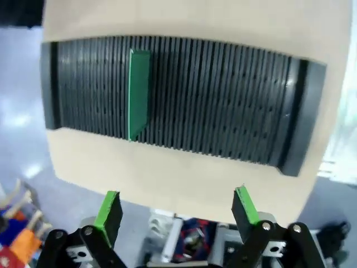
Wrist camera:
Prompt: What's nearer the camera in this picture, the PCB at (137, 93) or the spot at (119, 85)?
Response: The PCB at (137, 93)

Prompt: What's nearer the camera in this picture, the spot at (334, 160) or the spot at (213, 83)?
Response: The spot at (213, 83)

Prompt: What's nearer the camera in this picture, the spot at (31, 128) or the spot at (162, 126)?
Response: The spot at (162, 126)

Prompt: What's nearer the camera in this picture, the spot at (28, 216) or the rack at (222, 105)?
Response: The rack at (222, 105)

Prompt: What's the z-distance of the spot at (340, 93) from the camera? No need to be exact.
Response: Around 0.25 m

